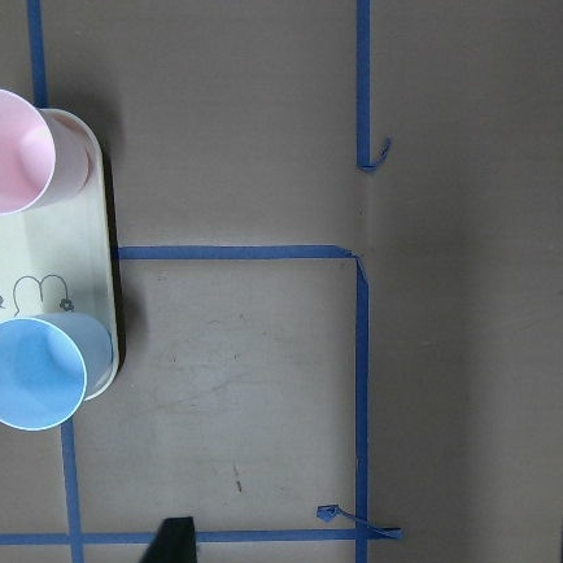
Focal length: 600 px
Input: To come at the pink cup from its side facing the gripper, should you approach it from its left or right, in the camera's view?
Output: right
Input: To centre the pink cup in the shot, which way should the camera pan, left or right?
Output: left
